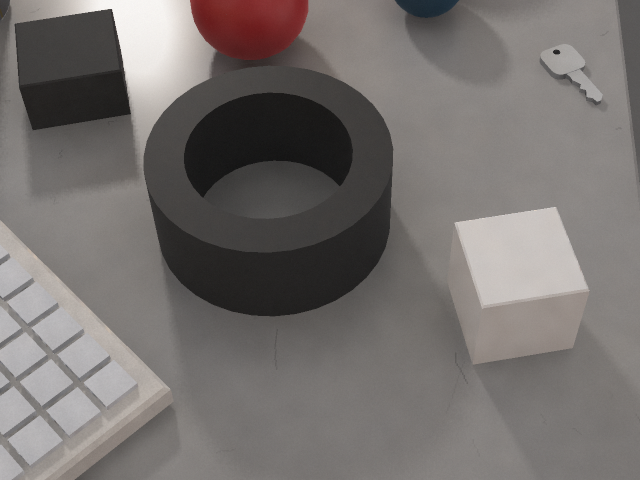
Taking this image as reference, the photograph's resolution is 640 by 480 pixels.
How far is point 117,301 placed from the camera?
1.692 ft

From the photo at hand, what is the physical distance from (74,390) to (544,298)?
198mm

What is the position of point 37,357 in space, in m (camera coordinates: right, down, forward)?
(-0.120, 0.050, 0.478)

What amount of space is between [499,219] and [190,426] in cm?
15.8

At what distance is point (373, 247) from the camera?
511mm

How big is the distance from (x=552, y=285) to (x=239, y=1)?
0.221 metres

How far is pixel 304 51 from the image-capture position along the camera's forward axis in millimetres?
615

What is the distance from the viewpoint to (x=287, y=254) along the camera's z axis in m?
0.474

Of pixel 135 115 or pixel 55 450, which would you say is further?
pixel 135 115

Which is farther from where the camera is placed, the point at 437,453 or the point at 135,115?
the point at 135,115

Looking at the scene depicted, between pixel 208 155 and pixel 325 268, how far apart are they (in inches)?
3.60

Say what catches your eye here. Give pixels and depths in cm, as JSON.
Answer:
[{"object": "cube", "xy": [516, 285], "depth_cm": 46.2}, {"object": "key", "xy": [570, 69], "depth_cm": 59.7}]

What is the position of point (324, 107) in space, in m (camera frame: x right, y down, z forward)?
(0.002, -0.062, 0.522)

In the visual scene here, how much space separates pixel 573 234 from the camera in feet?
1.753

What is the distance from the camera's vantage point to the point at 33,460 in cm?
44.9

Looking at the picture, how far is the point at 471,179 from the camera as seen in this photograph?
55.6 centimetres

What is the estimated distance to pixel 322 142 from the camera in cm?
54.3

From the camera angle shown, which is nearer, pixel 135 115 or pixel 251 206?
pixel 251 206
